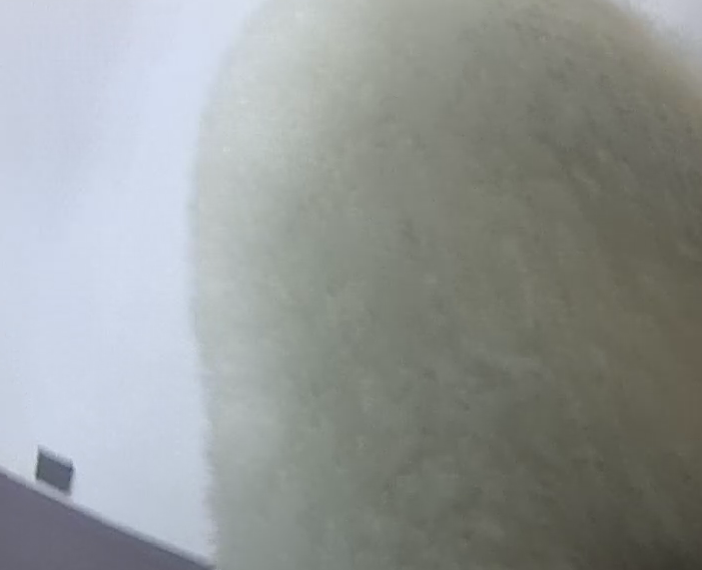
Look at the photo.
The 3D distance between the spot at pixel (446, 85) and the spot at pixel (28, 320) comes to 146.4 centimeters.
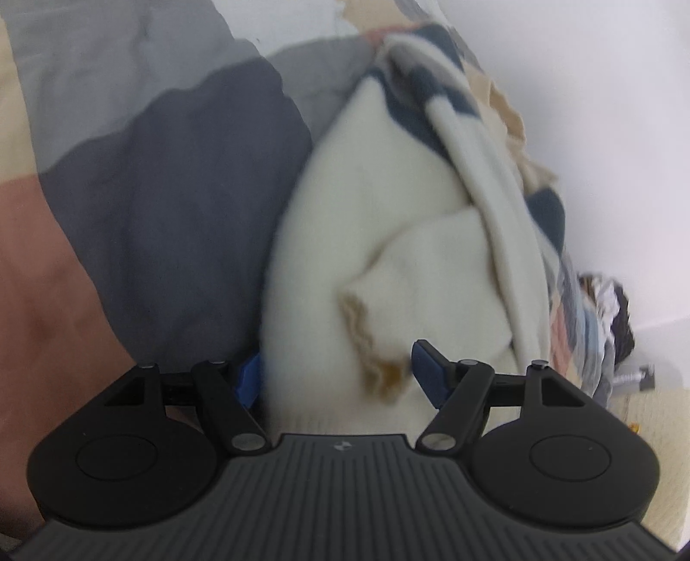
The 3D distance between the spot at pixel (343, 187) and the spot at pixel (453, 154) comes to 14.1 centimeters.
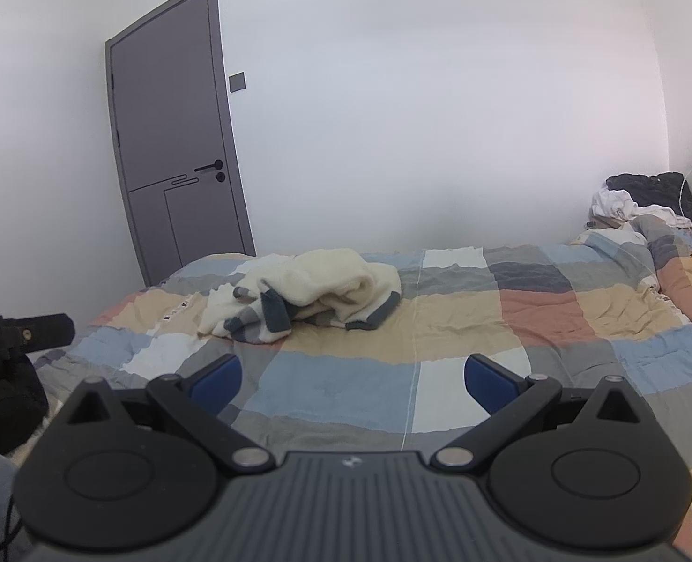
The 3D distance between the spot at pixel (519, 130) and the spot at pixel (556, 127) comes to 16.7 centimeters.
